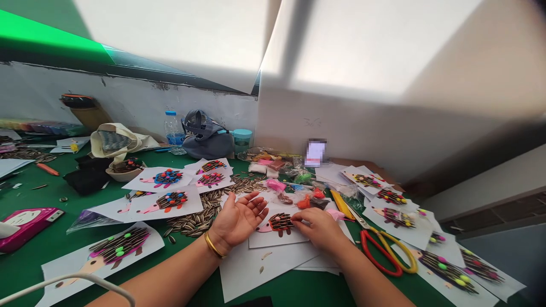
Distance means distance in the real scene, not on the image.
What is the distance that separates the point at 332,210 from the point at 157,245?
16.99 inches

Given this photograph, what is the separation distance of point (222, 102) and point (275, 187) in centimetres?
46.0

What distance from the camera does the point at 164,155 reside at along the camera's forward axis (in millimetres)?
594

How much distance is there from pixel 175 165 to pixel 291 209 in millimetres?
506

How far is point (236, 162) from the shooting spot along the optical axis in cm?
60.3

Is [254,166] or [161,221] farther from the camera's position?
[254,166]

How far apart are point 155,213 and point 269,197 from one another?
0.974 feet

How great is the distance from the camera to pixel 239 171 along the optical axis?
0.53 metres

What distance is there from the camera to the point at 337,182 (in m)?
0.51

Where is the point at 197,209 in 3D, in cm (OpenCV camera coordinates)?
(-18.6, 19.1, 36.0)

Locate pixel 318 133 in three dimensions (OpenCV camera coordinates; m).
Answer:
(0.213, -0.124, 0.572)

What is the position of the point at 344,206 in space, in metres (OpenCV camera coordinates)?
(0.238, 0.211, 0.423)

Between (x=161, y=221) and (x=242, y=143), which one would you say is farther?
(x=242, y=143)

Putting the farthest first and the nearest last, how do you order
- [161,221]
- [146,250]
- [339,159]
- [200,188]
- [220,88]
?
[339,159]
[220,88]
[200,188]
[161,221]
[146,250]

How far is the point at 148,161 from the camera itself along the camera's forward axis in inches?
22.27

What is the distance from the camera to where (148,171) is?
0.42 m

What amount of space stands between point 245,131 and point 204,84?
24.5 cm

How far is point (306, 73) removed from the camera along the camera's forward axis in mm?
421

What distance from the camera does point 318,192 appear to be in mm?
462

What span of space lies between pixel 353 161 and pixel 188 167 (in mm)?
708

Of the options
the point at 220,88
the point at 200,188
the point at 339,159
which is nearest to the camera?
the point at 200,188

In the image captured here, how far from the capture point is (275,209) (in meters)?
0.41

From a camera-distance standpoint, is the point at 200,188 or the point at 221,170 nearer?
the point at 200,188
